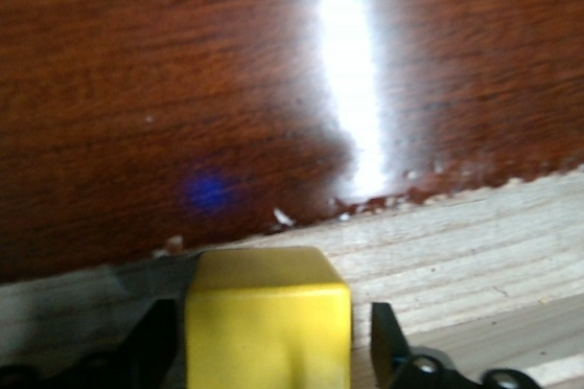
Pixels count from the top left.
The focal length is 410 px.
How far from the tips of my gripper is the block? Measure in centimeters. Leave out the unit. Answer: 5.9
